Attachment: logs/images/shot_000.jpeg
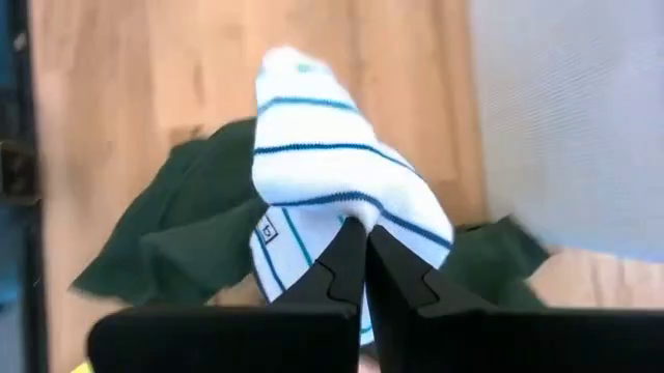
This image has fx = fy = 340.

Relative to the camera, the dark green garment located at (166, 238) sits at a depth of 24.2 cm.
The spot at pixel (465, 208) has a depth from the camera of 37.2 cm.
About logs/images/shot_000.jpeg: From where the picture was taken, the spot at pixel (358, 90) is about 36.0 cm away.
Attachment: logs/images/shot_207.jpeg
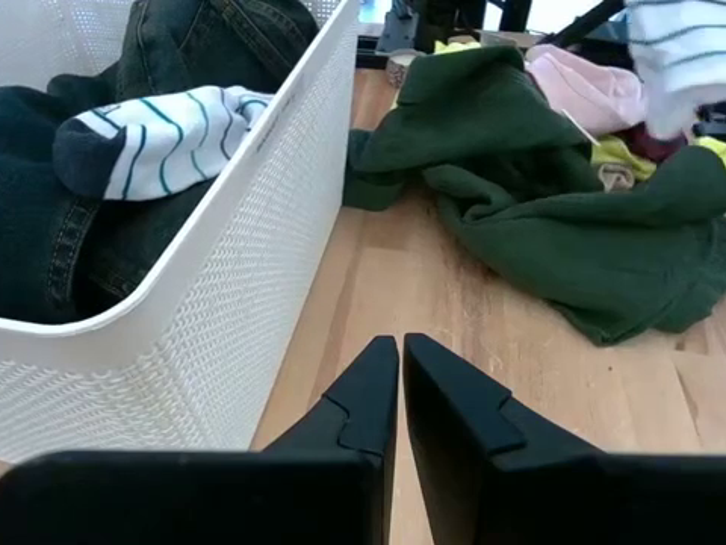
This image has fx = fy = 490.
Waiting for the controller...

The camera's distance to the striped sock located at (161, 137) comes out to 23.6 cm.
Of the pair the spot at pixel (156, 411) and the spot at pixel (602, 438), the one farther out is the spot at pixel (602, 438).
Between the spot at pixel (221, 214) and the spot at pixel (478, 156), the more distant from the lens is the spot at pixel (478, 156).
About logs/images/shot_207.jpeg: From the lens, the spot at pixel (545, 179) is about 46.7 cm away.
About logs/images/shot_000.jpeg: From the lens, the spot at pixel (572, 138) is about 26.7 cm away.
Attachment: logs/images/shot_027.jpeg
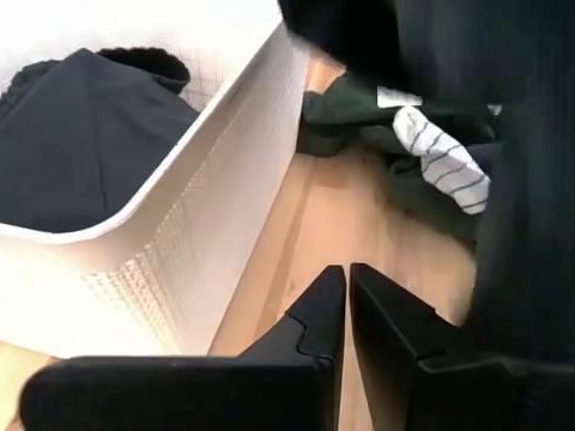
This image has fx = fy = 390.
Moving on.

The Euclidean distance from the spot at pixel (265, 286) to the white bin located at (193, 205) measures 18.9 cm.
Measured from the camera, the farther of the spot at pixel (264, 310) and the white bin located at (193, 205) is the spot at pixel (264, 310).
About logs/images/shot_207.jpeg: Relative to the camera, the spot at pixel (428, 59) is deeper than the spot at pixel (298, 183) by 14.2 cm.
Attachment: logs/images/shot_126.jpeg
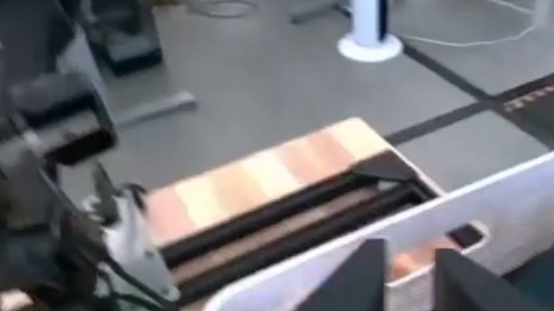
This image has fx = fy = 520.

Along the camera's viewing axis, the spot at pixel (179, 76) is 226.7 cm out.
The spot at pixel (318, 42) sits 237.1 cm from the camera.
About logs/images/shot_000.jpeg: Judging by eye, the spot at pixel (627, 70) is 22.2 cm from the camera.
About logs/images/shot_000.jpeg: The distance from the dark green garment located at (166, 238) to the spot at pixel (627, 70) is 33.5 cm.
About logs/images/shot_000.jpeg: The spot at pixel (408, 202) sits 12.4 cm from the camera.
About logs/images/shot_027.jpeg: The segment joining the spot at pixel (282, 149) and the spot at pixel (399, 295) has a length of 33.0 cm.
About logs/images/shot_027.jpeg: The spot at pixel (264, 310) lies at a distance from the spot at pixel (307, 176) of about 19.1 cm.
